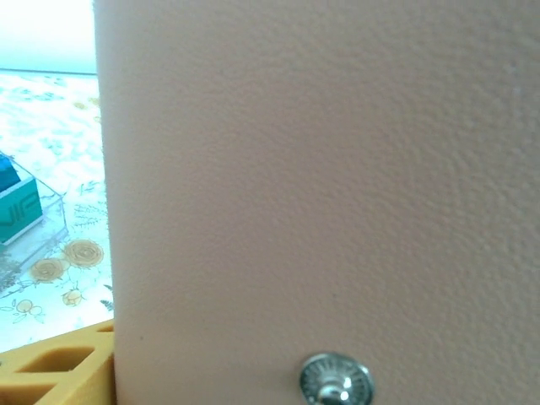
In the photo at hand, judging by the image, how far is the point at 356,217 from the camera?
48mm

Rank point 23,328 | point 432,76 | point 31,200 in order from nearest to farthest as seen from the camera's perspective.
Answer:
point 432,76 → point 23,328 → point 31,200

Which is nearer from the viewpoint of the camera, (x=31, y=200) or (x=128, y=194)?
(x=128, y=194)

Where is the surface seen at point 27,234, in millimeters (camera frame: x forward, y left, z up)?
(342, 249, -33)

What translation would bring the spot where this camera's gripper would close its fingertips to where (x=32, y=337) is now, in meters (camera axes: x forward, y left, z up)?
(0.191, 0.204, -0.082)

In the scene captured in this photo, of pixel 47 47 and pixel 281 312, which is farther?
pixel 47 47

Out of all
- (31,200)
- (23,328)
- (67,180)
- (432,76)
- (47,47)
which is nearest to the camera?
(432,76)

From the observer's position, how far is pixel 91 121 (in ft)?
1.751

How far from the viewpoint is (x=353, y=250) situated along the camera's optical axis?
1.95 inches

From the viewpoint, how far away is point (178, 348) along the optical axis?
6.0 cm

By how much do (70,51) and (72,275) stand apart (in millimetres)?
499

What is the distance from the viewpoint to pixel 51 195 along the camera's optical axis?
1.295ft

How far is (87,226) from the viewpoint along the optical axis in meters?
0.393

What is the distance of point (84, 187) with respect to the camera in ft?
1.416

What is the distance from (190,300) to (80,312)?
32.4 centimetres

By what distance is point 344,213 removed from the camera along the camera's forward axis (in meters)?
0.049

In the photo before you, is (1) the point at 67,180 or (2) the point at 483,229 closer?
(2) the point at 483,229

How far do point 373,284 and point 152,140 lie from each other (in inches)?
1.62

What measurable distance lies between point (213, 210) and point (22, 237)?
0.373 m

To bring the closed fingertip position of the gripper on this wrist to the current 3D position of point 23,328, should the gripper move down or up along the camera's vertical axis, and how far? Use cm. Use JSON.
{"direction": "down", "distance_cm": 7.5}

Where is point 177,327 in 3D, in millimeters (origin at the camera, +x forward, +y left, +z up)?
(60, 16, -23)

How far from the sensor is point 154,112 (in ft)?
0.171

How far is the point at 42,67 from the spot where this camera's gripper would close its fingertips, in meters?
0.725

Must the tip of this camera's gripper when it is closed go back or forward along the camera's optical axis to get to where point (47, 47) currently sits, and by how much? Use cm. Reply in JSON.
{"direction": "forward", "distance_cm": 50.0}

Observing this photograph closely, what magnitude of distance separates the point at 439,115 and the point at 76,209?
1.439 feet

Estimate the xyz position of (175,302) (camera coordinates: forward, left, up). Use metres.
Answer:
(0.059, 0.016, -0.018)
